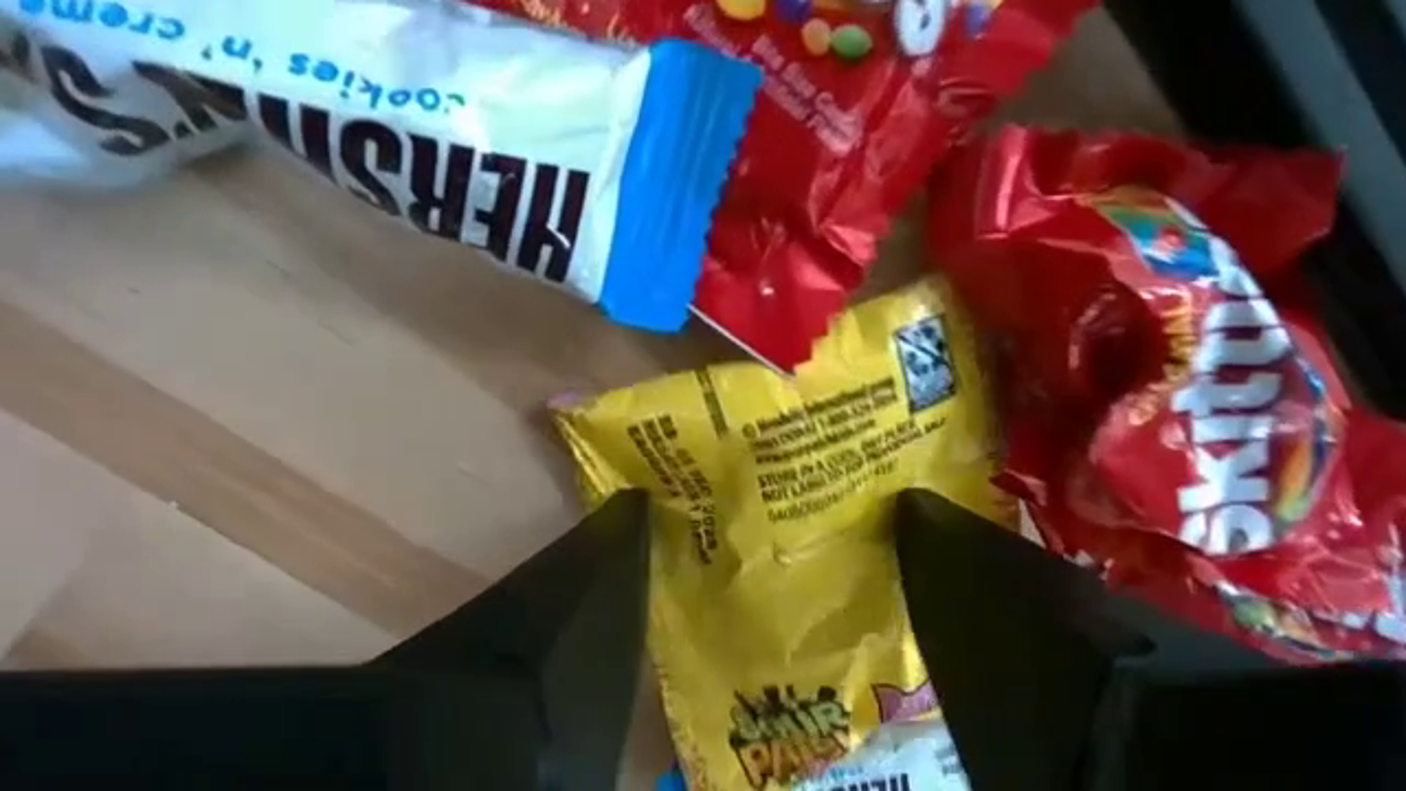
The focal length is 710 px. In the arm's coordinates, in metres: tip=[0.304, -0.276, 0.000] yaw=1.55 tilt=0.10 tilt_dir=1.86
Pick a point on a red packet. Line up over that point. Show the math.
Red packet: at (1189, 418)
Where the gripper would land: (785, 515)
Gap right in the picture ≈ 0.049 m
Gap up in the picture ≈ 0.021 m
Picture right, in the arm's axes = (cos(yaw), sin(yaw)) = (cos(1.55), sin(1.55)) = (0.021, 1.000)
Picture up, in the arm's axes = (-sin(yaw), cos(yaw)) = (-1.000, 0.021)
Move = gap right × picture right + gap up × picture up = 0.049 × (0.021, 1.000) + 0.021 × (-1.000, 0.021) = (-0.020, 0.049) m
Goal = tip + move = (0.304, -0.276) + (-0.020, 0.049) = (0.284, -0.227) m
Distance to move = √((-0.020)² + 0.049²) = 0.053 m
Already lined up (within 0.02 m)? 0.053 ≥ 0.02, so no
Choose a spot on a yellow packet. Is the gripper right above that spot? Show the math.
Yellow packet: at (813, 475)
Where the gripper would land: (785, 515)
Gap right in the picture ≈ 0.002 m
Gap up in the picture ≈ 0.012 m
Picture right, in the arm's axes = (cos(yaw), sin(yaw)) = (cos(1.55), sin(1.55)) = (0.021, 1.000)
Picture up, in the arm's axes = (-sin(yaw), cos(yaw)) = (-1.000, 0.021)
Move = gap right × picture right + gap up × picture up = 0.002 × (0.021, 1.000) + 0.012 × (-1.000, 0.021) = (-0.012, 0.002) m
Goal = tip + move = (0.304, -0.276) + (-0.012, 0.002) = (0.292, -0.274) m
Distance to move = √((-0.012)² + 0.002²) = 0.012 m
Lined up (within 0.02 m)? 0.012 < 0.02, so yes
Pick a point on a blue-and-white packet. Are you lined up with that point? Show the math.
Blue-and-white packet: at (418, 152)
Where the gripper would land: (785, 515)
Gap right in the picture ≈ -0.042 m
Gap up in the picture ≈ 0.053 m
Picture right, in the arm's axes = (cos(yaw), sin(yaw)) = (cos(1.55), sin(1.55)) = (0.021, 1.000)
Picture up, in the arm's axes = (-sin(yaw), cos(yaw)) = (-1.000, 0.021)
Move = gap right × picture right + gap up × picture up = -0.042 × (0.021, 1.000) + 0.053 × (-1.000, 0.021) = (-0.054, -0.041) m
Goal = tip + move = (0.304, -0.276) + (-0.054, -0.041) = (0.250, -0.317) m
Distance to move = √((-0.054)² + (-0.041)²) = 0.068 m
Lined up (within 0.02 m)? 0.068 ≥ 0.02, so no
